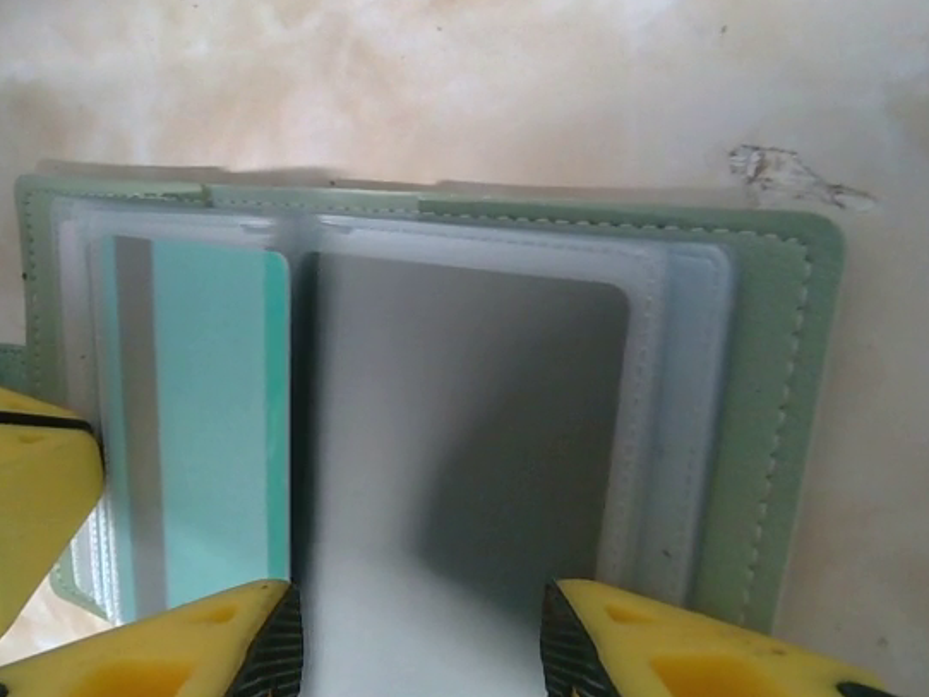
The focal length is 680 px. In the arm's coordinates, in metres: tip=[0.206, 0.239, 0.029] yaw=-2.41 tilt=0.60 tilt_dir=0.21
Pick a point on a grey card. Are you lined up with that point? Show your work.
Grey card: at (453, 437)
Going straight down, the gripper lands at: (473, 566)
Error right in the image: about -0.004 m
Error up in the image: about 0.021 m
Image right, in the arm's axes = (cos(yaw), sin(yaw)) = (cos(-2.41), sin(-2.41)) = (-0.744, -0.668)
Image up, in the arm's axes = (-sin(yaw), cos(yaw)) = (0.668, -0.744)
Move = error right * image right + error up * image up = -0.004 * (-0.744, -0.668) + 0.021 * (0.668, -0.744) = (0.017, -0.013) m
Target = tip + move = (0.206, 0.239) + (0.017, -0.013) = (0.223, 0.226) m
Length of the move = sqrt(0.017^2 + (-0.013)^2) = 0.021 m
Lined up (within 0.02 m)? 0.021 >= 0.02, so no
